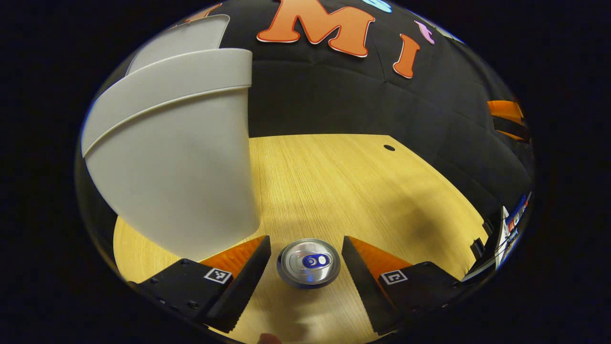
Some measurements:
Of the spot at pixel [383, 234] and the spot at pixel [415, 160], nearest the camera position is the spot at pixel [383, 234].
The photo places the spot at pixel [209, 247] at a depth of 7.7in.
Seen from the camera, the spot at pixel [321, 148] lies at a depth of 20.9in.
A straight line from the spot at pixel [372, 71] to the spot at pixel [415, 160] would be 18.3in long.
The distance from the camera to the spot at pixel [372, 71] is 16.2in.
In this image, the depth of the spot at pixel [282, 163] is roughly 17.4in.
